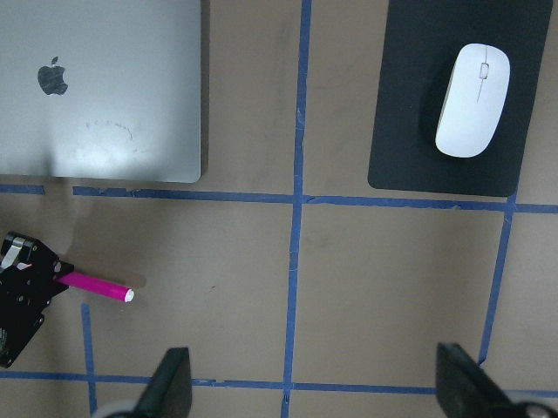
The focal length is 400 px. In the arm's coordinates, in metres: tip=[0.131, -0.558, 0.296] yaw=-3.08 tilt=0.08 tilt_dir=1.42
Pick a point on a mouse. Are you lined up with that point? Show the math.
Mouse: at (472, 99)
Spot straight below the gripper: (296, 215)
Gap right in the picture ≈ 0.176 m
Gap up in the picture ≈ 0.120 m
Picture right, in the arm's axes = (cos(yaw), sin(yaw)) = (cos(-3.08), sin(-3.08)) = (-0.998, -0.062)
Picture up, in the arm's axes = (-sin(yaw), cos(yaw)) = (0.062, -0.998)
Move = gap right × picture right + gap up × picture up = 0.176 × (-0.998, -0.062) + 0.120 × (0.062, -0.998) = (-0.168, -0.131) m
Goal = tip + move = (0.131, -0.558) + (-0.168, -0.131) = (-0.037, -0.689) m
Distance to move = √((-0.168)² + (-0.131)²) = 0.213 m
Lined up (within 0.02 m)? 0.213 ≥ 0.02, so no
